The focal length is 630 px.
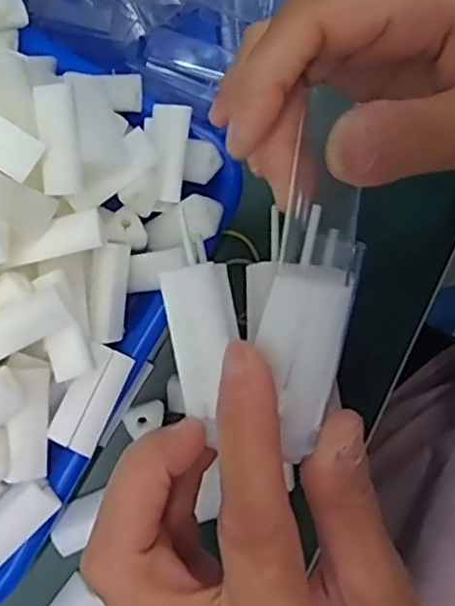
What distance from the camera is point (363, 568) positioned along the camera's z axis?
0.645 feet

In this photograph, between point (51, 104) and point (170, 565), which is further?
point (51, 104)

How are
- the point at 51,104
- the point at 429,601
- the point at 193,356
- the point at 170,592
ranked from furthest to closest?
the point at 429,601 > the point at 51,104 > the point at 193,356 > the point at 170,592

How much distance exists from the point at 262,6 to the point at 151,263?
0.149m

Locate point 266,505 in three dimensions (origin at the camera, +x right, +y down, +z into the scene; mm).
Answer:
(9, 48, 167)

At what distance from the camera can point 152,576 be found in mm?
174

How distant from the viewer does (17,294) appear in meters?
0.261

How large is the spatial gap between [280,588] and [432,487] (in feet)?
0.654

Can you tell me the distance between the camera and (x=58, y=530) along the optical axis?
309mm

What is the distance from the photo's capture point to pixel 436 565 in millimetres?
307

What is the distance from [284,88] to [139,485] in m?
0.112

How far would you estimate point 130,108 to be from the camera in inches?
11.73

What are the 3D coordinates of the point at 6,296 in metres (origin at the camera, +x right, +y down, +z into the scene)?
(-0.092, -0.003, 0.259)

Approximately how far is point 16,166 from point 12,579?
0.176 metres

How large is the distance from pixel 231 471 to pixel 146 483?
25 mm

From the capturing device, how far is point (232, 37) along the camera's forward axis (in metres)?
0.331

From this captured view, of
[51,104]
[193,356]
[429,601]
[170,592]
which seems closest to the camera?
[170,592]

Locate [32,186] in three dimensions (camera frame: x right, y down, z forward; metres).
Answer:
(-0.080, -0.048, 0.251)

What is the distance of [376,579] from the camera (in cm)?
19.7

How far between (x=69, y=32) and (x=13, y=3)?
0.160ft

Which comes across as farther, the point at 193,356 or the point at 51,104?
the point at 51,104

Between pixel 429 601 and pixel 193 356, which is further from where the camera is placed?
pixel 429 601

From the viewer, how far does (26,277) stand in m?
0.273
